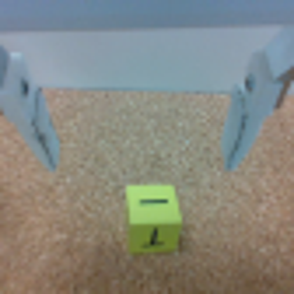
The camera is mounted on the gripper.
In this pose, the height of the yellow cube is 4 cm.
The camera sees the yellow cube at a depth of 25 cm.
